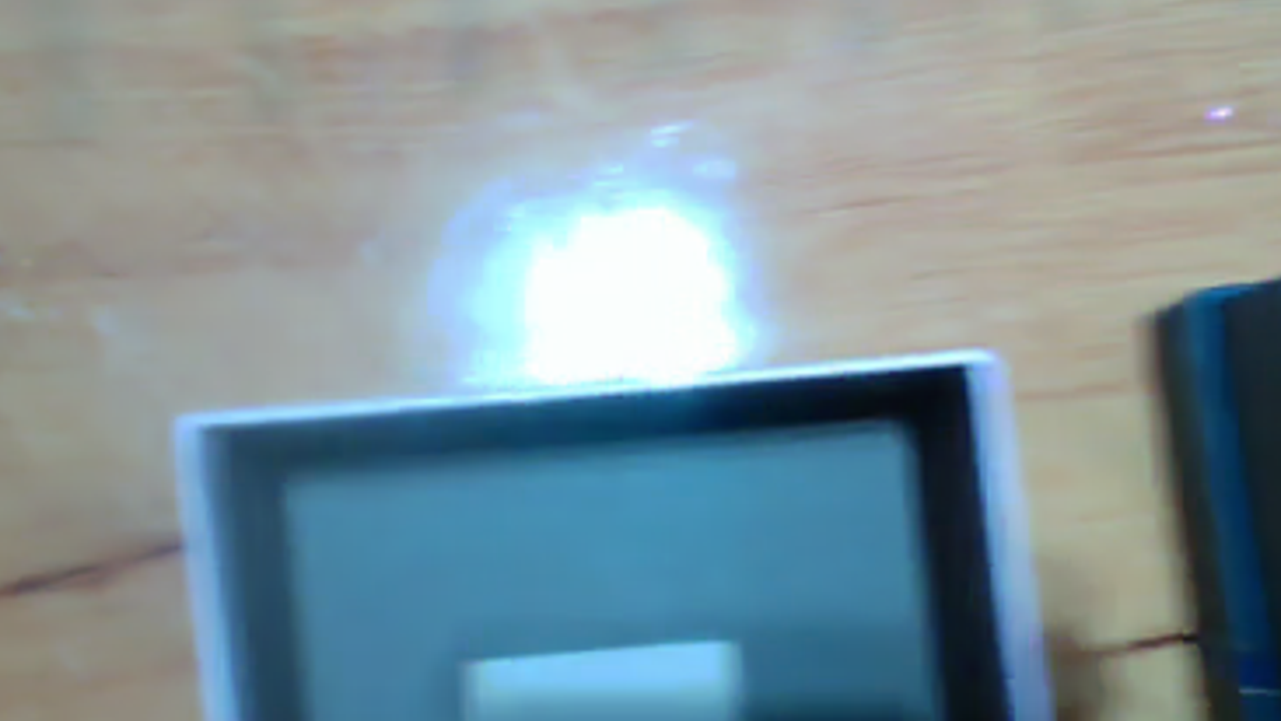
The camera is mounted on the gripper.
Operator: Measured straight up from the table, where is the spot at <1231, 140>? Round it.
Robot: Its height is 0 cm.
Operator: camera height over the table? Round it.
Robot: The camera is at 36 cm.
